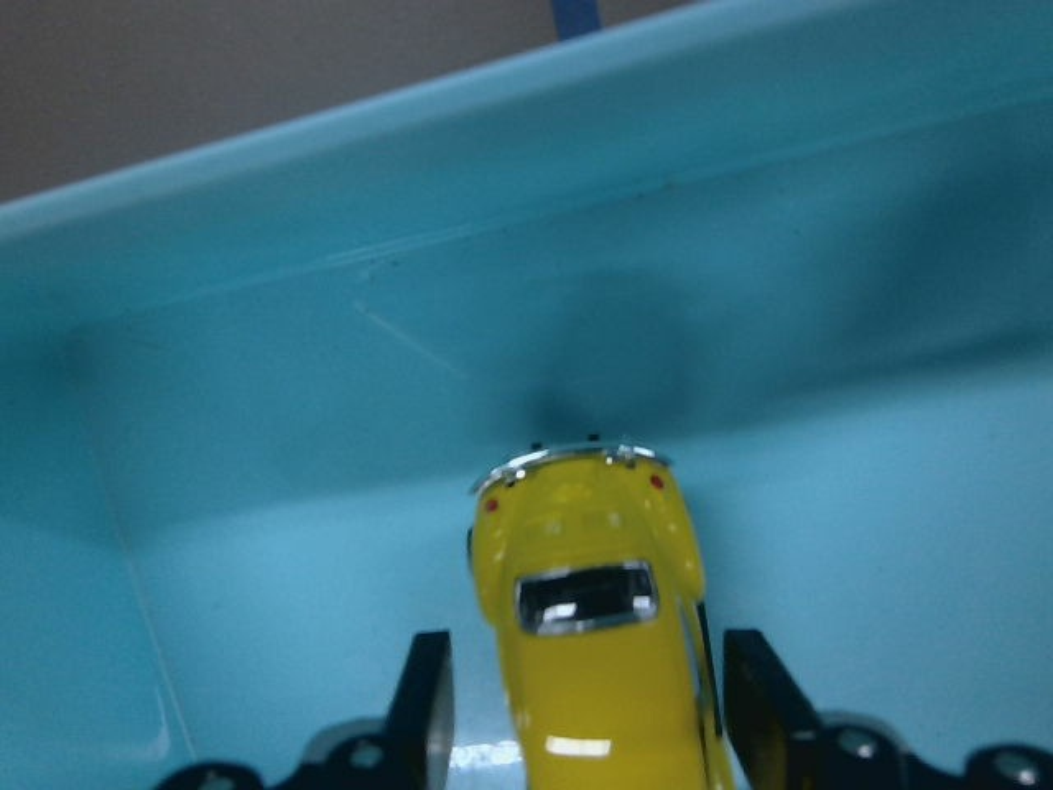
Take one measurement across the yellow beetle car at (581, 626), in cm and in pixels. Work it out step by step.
Real size ≈ 3.8 cm
Opposite edges: (497, 638), (703, 610)
Size in the image = sqrt((703 - 497)^2 + (638 - 610)^2) = 208 px
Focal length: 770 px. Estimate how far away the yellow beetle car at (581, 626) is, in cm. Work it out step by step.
Distance = focal length * real size / size in the image = 770 * 3.8 / 208 = 14.1 cm
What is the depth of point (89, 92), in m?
0.199
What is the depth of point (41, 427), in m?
0.201
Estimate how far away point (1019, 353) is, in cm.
16.8
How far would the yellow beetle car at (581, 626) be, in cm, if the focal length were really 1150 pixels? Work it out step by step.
Distance = focal length * real size / size in the image = 1150 * 3.8 / 208 = 21.0 cm
